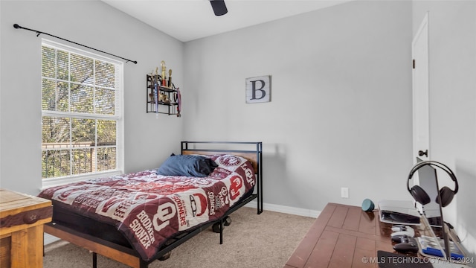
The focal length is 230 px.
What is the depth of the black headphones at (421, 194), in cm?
110.2
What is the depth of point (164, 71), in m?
3.534
